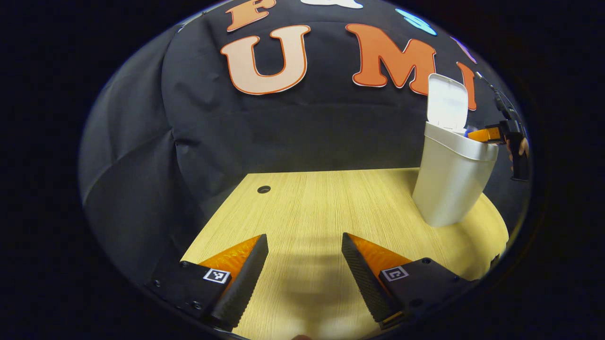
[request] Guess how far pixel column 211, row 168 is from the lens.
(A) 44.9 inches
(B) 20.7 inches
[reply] B
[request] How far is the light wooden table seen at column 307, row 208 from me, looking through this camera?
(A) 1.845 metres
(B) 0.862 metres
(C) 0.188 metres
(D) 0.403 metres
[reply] D
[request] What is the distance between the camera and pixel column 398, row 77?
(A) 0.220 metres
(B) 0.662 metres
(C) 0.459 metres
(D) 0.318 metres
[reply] D
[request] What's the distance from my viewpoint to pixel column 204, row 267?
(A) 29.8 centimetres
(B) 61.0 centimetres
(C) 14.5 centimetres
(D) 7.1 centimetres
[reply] D
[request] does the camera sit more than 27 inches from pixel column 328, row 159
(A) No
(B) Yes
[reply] A
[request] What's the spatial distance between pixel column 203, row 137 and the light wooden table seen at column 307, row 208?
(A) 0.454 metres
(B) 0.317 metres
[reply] A
